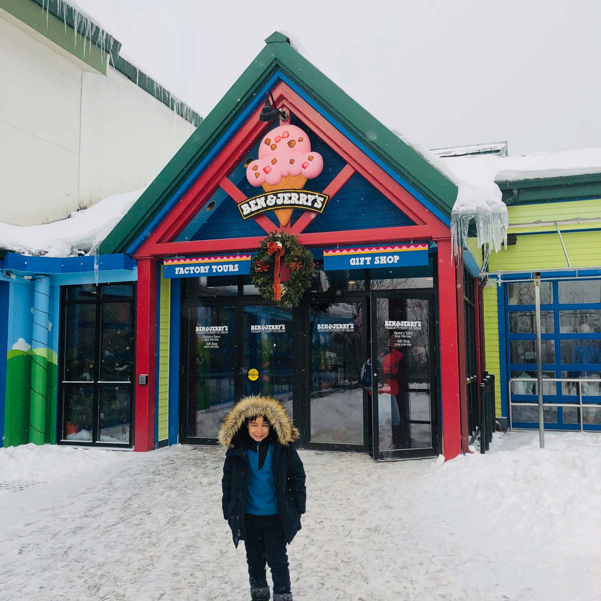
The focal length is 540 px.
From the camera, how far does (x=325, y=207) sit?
8133 mm

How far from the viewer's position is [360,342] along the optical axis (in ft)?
27.1

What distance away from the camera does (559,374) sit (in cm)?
1029

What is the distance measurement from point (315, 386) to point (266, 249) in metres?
2.29

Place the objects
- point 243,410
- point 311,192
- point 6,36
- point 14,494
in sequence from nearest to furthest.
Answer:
point 243,410 → point 14,494 → point 311,192 → point 6,36

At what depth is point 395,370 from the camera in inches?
303

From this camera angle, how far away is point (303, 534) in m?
4.87

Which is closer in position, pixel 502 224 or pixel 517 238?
pixel 502 224

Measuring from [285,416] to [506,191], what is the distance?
6620mm

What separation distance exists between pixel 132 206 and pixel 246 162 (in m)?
1.89

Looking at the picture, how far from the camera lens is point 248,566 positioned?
12.1 ft

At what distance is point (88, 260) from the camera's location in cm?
850

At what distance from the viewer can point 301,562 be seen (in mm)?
4273

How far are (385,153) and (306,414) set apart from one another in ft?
13.2

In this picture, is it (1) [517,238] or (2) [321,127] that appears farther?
(1) [517,238]

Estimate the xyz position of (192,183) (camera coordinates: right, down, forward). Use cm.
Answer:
(-168, -182, 839)

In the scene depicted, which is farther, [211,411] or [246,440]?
[211,411]

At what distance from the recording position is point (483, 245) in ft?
33.3

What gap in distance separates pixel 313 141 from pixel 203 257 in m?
2.48

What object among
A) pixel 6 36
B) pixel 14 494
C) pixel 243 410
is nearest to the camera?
pixel 243 410

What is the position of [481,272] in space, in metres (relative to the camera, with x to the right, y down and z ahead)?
(2.69, -0.41, 8.02)

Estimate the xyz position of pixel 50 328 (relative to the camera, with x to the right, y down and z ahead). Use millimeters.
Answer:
(-4212, 477, 9086)

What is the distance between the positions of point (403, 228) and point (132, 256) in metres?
4.29
